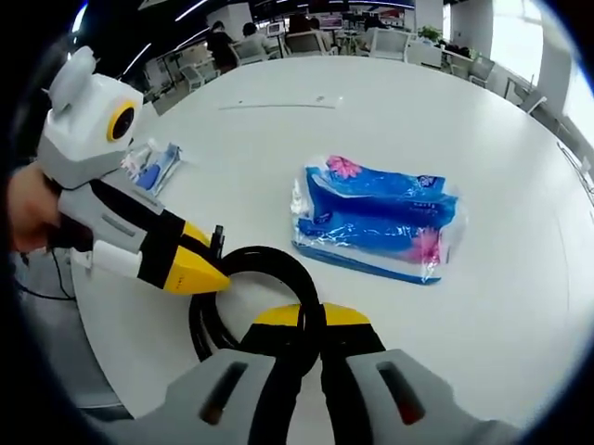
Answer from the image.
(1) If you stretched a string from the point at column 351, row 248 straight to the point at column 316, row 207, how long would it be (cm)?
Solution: 4.5 centimeters.
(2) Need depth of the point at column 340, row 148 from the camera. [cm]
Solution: 23.3 centimeters.
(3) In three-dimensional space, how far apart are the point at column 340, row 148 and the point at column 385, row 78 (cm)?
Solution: 37.0 centimeters.
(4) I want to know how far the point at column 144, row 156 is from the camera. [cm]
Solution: 29.1 centimeters.
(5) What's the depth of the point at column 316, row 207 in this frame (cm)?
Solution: 16.4 centimeters.
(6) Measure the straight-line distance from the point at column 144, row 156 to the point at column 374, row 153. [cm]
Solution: 43.2 centimeters.
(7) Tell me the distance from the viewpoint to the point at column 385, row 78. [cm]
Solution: 39.9 centimeters.
